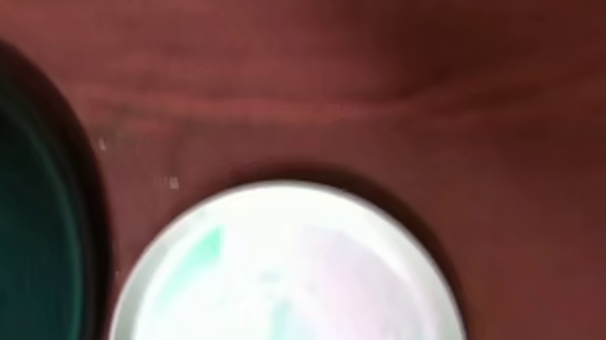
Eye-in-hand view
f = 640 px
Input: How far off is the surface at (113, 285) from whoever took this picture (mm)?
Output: 367 millimeters, roughly.
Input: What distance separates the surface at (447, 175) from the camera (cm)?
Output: Looks like 38.3 centimeters.
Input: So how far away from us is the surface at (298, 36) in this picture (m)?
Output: Around 0.399 meters.
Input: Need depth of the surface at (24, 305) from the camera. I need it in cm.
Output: Approximately 36.0 centimeters.
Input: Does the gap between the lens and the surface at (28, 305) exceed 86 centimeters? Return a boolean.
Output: false
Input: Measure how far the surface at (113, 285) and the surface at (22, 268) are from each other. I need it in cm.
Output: Best guess: 5.6 centimeters.
